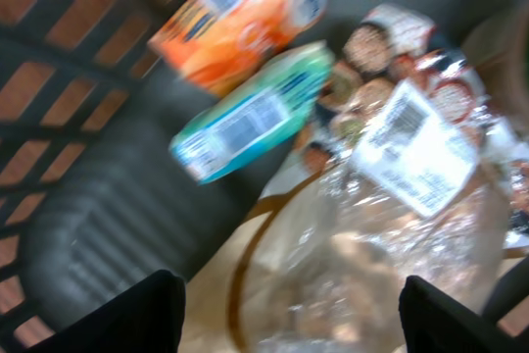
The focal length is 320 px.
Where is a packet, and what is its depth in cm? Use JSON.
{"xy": [259, 117], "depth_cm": 13.0}
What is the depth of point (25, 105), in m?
0.120
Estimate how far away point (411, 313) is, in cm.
8.9
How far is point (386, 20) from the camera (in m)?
0.124
